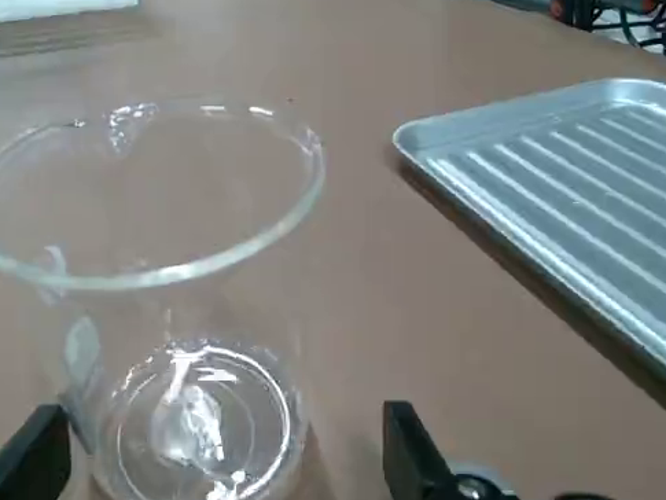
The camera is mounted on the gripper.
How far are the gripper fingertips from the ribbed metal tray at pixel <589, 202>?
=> roughly 210 mm
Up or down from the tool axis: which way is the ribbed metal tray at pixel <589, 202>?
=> up
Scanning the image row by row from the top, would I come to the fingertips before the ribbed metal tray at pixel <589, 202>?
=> no
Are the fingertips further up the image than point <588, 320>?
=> no
